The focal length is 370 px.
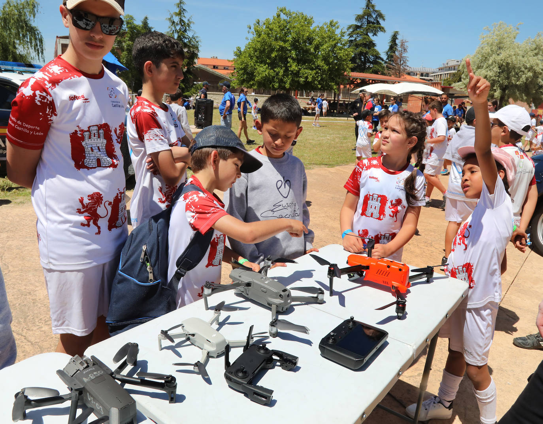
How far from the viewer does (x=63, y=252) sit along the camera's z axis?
5.59 ft

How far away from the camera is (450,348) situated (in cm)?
226

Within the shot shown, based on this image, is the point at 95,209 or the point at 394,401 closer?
the point at 95,209

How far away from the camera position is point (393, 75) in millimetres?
66938

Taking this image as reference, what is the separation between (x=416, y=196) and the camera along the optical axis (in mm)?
2547

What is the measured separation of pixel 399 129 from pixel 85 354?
7.50 feet

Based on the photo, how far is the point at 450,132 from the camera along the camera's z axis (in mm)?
8406

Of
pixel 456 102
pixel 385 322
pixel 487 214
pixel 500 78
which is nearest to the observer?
pixel 385 322

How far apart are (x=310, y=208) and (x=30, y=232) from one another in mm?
4365

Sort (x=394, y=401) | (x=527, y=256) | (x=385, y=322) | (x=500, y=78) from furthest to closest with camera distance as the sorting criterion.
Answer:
(x=500, y=78) → (x=527, y=256) → (x=394, y=401) → (x=385, y=322)

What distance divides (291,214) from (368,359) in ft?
3.90

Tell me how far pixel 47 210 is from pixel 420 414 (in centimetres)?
246

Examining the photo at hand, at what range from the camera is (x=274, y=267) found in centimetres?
205

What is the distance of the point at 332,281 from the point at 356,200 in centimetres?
108

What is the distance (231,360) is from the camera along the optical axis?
1.24 m

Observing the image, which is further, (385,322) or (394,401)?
(394,401)

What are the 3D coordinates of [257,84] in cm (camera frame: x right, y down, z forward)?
(-162, -1476, 4328)

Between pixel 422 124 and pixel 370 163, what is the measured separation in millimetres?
459

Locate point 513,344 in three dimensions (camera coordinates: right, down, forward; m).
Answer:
(2.17, 1.19, 3.36)

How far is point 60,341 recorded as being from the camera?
1.95 meters

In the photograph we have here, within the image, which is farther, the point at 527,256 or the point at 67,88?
the point at 527,256

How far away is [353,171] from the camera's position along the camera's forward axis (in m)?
2.75

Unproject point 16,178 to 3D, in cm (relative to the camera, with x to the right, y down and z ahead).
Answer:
(-117, -15, 171)
